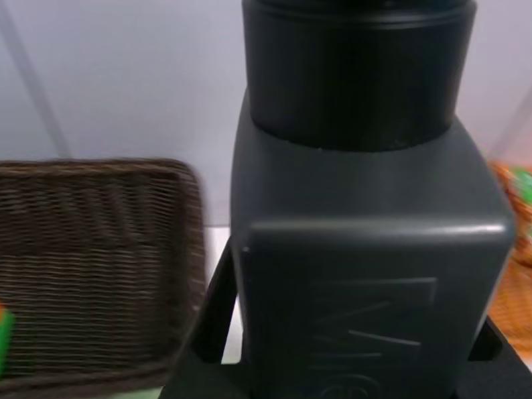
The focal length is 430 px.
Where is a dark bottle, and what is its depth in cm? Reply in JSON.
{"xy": [372, 222], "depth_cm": 4.9}
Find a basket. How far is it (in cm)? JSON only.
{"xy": [66, 233], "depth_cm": 41.7}
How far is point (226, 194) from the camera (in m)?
0.435
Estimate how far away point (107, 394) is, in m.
0.281
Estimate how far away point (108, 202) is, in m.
0.399
